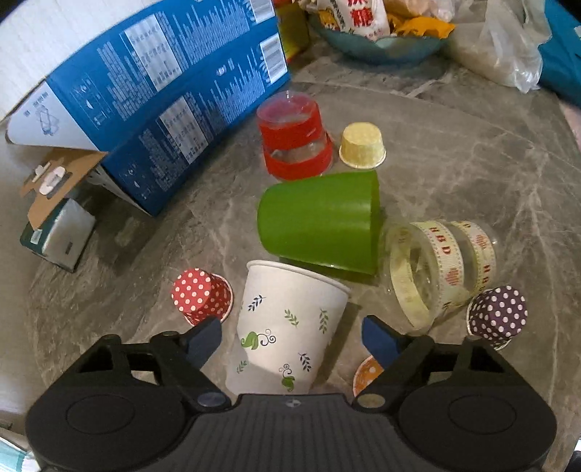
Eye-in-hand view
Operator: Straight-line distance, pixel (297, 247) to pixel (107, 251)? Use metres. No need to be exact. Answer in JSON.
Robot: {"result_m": 0.26}
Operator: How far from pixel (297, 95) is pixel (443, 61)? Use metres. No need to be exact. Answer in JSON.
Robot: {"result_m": 0.37}
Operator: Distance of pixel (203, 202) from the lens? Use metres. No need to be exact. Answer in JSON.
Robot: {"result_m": 0.29}
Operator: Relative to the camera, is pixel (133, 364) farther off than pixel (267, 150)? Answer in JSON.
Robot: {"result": false}
